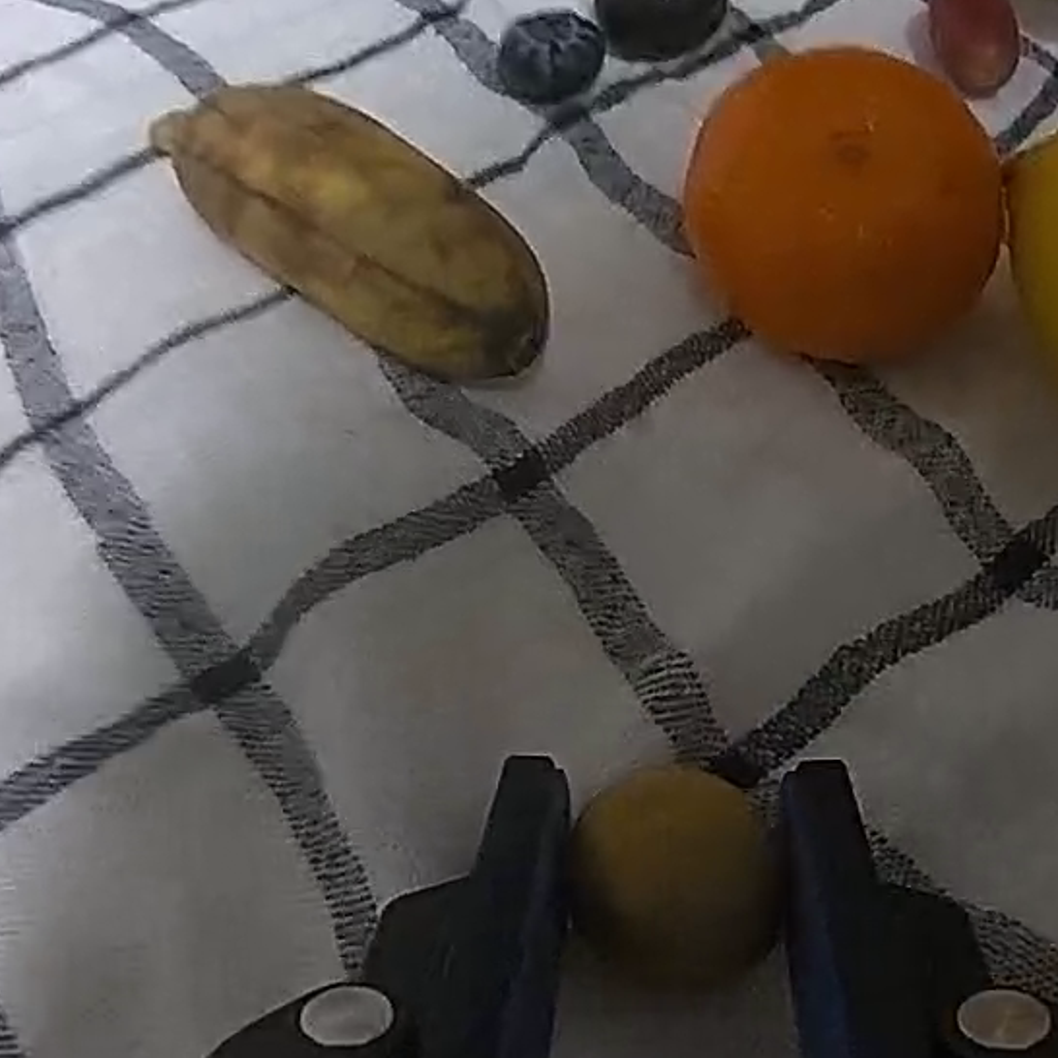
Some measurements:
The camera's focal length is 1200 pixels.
Which wording, closer to or farther from, turns 'the red grape @ [973, 22] is ___ the lens than the small round brownish-yellow fruit @ [679, 898]' into a correct statement? Return JSON. -> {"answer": "farther from"}
In a per-half count of items, which half's total, right or left, does the round orange @ [843, 200] not add to? Return JSON. -> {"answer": "left"}
Is the small round brownish-yellow fruit @ [679, 898] the wrong answer to 'which is more to the right in this image, the small round brownish-yellow fruit @ [679, 898] or the round orange @ [843, 200]?'
Return JSON. -> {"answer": "yes"}
If you removed whichever of the small round brownish-yellow fruit @ [679, 898] or the red grape @ [973, 22] is further left in the image, which would remain? Return JSON. -> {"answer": "the red grape"}
Suppose the image is a map with north at the top. Is the small round brownish-yellow fruit @ [679, 898] north of the round orange @ [843, 200]? Return JSON. -> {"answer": "no"}
If someone blew on the red grape @ [973, 22] from the side facing away from the middle of the photo, which way would it drift in the image, right or left? Return JSON. -> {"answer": "left"}
